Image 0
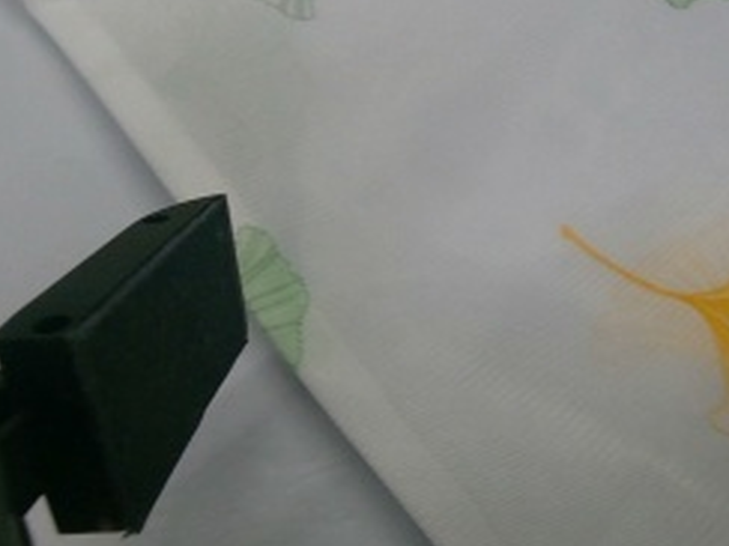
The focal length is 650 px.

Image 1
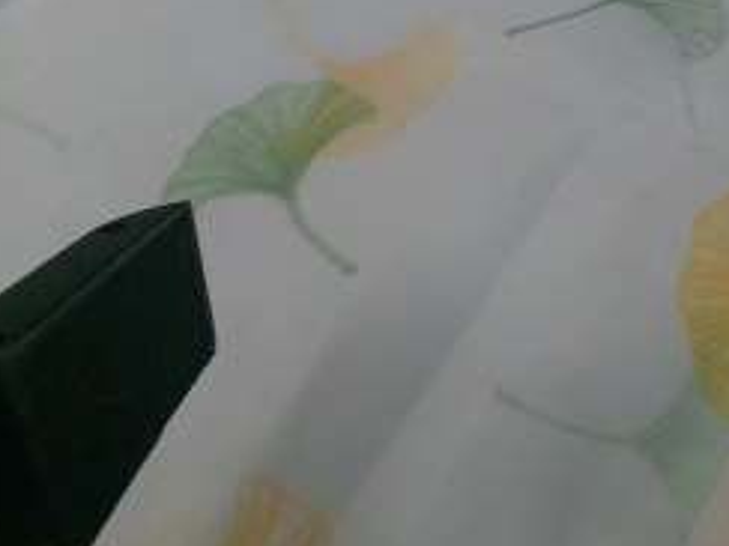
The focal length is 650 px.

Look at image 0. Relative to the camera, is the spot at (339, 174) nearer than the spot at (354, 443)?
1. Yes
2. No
2

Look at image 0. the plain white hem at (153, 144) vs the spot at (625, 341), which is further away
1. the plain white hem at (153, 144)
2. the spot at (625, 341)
1

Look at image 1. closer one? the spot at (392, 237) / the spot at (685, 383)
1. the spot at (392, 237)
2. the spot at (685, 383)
2

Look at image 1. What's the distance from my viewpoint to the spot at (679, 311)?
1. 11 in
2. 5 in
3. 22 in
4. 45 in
2

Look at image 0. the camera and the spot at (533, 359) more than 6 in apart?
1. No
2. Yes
1

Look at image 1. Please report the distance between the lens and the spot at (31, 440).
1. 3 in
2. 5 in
1

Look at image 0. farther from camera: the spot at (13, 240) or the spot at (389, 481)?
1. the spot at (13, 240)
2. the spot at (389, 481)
1

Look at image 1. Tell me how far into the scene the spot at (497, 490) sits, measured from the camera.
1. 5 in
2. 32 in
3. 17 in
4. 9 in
1

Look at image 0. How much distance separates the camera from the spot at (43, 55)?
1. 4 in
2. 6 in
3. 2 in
2

